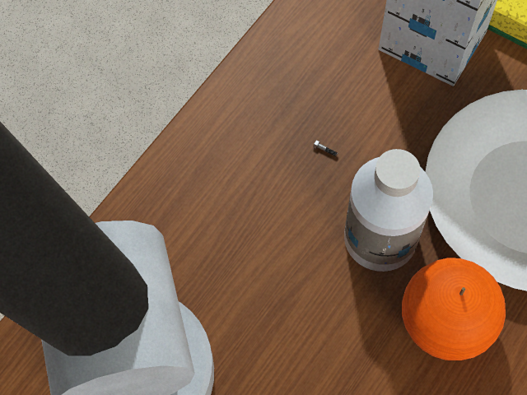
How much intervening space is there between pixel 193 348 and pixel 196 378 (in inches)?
0.88

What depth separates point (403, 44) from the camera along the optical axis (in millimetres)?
818

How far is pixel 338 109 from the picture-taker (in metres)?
0.823

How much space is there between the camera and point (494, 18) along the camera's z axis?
83.6 cm

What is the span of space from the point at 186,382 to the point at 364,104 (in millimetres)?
322

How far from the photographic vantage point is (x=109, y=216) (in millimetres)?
785

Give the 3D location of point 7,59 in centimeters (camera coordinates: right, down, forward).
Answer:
(-43.0, -23.2, 165.2)

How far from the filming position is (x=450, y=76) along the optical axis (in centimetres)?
82.1

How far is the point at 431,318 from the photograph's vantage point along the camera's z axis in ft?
2.246

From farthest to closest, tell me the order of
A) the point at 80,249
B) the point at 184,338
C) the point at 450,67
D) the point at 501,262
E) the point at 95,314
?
the point at 450,67 > the point at 501,262 > the point at 184,338 > the point at 95,314 > the point at 80,249

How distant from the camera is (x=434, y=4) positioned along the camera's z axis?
0.753m

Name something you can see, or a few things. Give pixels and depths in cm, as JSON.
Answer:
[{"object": "bottle", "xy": [387, 211], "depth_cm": 67.9}]

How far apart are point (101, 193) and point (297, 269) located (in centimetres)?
83.3

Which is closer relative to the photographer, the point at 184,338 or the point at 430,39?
the point at 184,338

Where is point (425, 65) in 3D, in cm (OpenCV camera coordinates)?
(13.6, -11.1, 82.7)

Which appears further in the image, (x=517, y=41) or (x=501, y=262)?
(x=517, y=41)

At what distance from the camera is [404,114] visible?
0.821 metres

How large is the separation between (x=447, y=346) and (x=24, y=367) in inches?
12.30
